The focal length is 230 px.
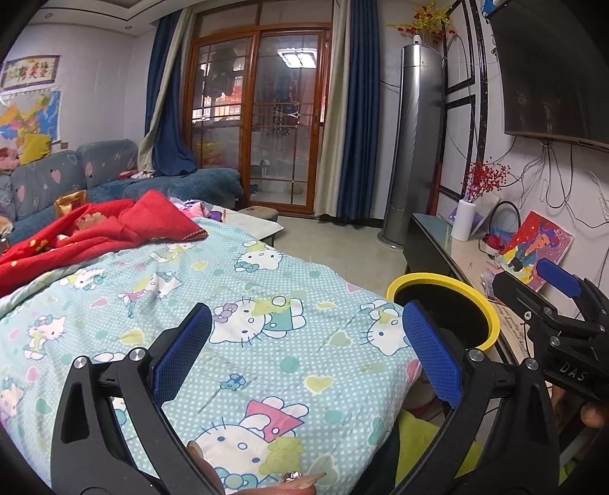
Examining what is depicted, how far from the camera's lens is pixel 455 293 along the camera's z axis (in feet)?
1.59

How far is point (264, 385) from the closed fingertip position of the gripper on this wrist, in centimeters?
13.4

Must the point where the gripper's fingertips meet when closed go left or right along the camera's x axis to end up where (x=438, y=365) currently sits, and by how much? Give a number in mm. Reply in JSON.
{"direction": "right", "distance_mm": 51}

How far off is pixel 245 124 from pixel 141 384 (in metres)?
2.63

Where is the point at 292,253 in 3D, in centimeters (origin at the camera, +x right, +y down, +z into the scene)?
(-8.5, 7.4, 169.9)

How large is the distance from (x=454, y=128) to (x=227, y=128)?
2307mm

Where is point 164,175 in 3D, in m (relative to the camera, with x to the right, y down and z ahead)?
(-1.403, -0.673, 1.988)

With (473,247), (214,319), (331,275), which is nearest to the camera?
(214,319)

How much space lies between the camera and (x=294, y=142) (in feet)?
7.65

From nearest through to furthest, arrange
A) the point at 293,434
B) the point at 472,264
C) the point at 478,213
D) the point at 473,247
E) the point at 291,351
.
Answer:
the point at 293,434 → the point at 291,351 → the point at 472,264 → the point at 473,247 → the point at 478,213

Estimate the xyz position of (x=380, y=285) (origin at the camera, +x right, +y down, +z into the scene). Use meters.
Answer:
(0.466, 0.264, 1.375)

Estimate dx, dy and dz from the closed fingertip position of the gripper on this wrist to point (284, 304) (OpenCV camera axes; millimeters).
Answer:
(-27, 54, 196)

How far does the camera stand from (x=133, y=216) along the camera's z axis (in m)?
0.45

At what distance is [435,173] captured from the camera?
1.72 m

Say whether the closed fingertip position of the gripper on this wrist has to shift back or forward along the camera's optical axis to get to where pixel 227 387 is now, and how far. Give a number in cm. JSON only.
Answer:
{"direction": "forward", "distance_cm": 6.0}

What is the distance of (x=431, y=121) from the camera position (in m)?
1.51

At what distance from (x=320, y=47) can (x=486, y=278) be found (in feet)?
8.25

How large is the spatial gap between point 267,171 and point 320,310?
7.921 ft

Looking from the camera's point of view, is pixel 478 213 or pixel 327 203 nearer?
pixel 478 213

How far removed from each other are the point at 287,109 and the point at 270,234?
1870 millimetres

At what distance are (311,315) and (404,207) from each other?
1709 mm

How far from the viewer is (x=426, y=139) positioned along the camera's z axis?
1559mm

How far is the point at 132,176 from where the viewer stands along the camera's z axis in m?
1.91

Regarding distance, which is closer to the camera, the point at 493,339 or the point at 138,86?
the point at 493,339

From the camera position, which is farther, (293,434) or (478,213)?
(478,213)

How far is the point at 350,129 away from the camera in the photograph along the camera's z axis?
1847mm

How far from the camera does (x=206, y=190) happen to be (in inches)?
68.41
